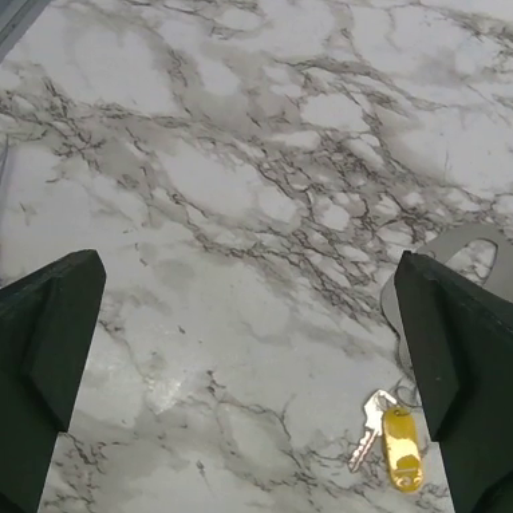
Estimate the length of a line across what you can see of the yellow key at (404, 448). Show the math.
Physical span ~ 2.1 cm
Edge pixels: (385, 452), (417, 446)
Span in the image = sqrt((417 - 385)**2 + (452 - 446)**2) = 33 px
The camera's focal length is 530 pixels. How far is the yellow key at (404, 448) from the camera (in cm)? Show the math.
Distance from the camera = focal length * physical span / span in the image = 530 * 2.1 / 33 = 33.7 cm
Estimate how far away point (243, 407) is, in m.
0.33
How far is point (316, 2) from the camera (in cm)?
50.5
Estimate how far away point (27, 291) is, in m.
0.11
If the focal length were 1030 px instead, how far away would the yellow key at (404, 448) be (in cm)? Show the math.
Distance from the camera = focal length * physical span / span in the image = 1030 * 2.1 / 33 = 65.5 cm
